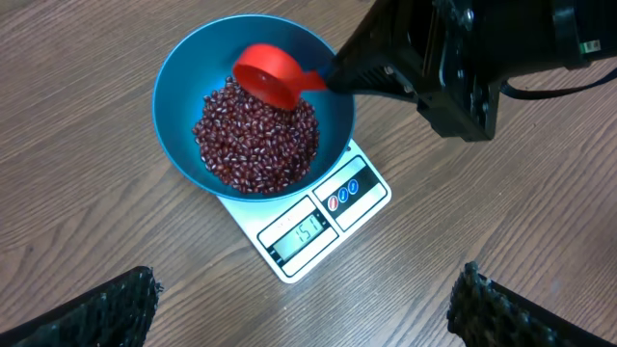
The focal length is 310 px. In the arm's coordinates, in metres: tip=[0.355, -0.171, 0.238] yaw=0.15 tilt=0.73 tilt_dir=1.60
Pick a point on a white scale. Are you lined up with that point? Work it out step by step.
White scale: at (299, 226)
Where the gripper would land if it went straight down: (282, 267)
Gap right in the image ≈ 0.016 m
Gap up in the image ≈ 0.041 m
Image right, in the arm's axes = (cos(yaw), sin(yaw)) = (cos(0.15), sin(0.15)) = (0.989, 0.149)
Image up, in the arm's axes = (-sin(yaw), cos(yaw)) = (-0.149, 0.989)
Move = gap right · image right + gap up · image up = 0.016 · (0.989, 0.149) + 0.041 · (-0.149, 0.989) = (0.010, 0.043) m
New position = tip + move = (0.355, -0.171) + (0.010, 0.043) = (0.365, -0.128) m
Distance to move = √(0.010² + 0.043²) = 0.044 m
Lined up (within 0.02 m)? 0.044 ≥ 0.02, so no
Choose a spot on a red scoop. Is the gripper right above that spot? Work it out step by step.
Red scoop: at (268, 72)
Where the gripper would land if it went straight down: (282, 267)
Gap right in the image ≈ -0.020 m
Gap up in the image ≈ 0.155 m
Image right, in the arm's axes = (cos(yaw), sin(yaw)) = (cos(0.15), sin(0.15)) = (0.989, 0.149)
Image up, in the arm's axes = (-sin(yaw), cos(yaw)) = (-0.149, 0.989)
Move = gap right · image right + gap up · image up = -0.020 · (0.989, 0.149) + 0.155 · (-0.149, 0.989) = (-0.043, 0.150) m
New position = tip + move = (0.355, -0.171) + (-0.043, 0.150) = (0.312, -0.021) m
Distance to move = √((-0.043)² + 0.150²) = 0.156 m
Lined up (within 0.02 m)? 0.156 ≥ 0.02, so no
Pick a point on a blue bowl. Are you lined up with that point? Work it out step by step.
Blue bowl: at (198, 66)
Where the gripper would land if it went straight down: (282, 267)
Gap right in the image ≈ -0.087 m
Gap up in the image ≈ 0.180 m
Image right, in the arm's axes = (cos(yaw), sin(yaw)) = (cos(0.15), sin(0.15)) = (0.989, 0.149)
Image up, in the arm's axes = (-sin(yaw), cos(yaw)) = (-0.149, 0.989)
Move = gap right · image right + gap up · image up = -0.087 · (0.989, 0.149) + 0.180 · (-0.149, 0.989) = (-0.113, 0.165) m
New position = tip + move = (0.355, -0.171) + (-0.113, 0.165) = (0.242, -0.006) m
Distance to move = √((-0.113)² + 0.165²) = 0.200 m
Lined up (within 0.02 m)? 0.200 ≥ 0.02, so no
